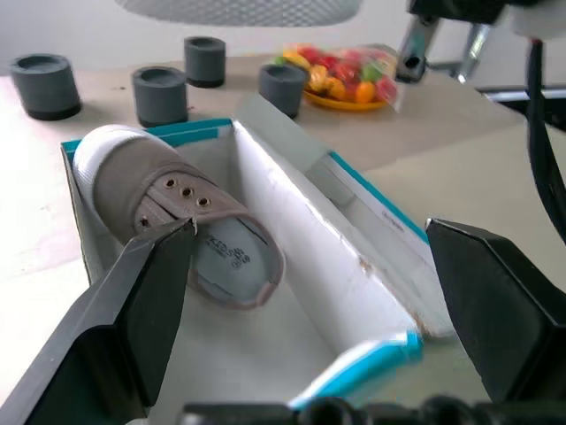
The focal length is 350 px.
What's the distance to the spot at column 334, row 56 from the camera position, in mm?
519
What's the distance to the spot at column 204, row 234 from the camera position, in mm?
212
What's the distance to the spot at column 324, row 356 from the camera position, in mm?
213
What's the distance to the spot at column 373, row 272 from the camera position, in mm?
167
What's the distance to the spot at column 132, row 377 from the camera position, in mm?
64
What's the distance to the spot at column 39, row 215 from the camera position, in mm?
263
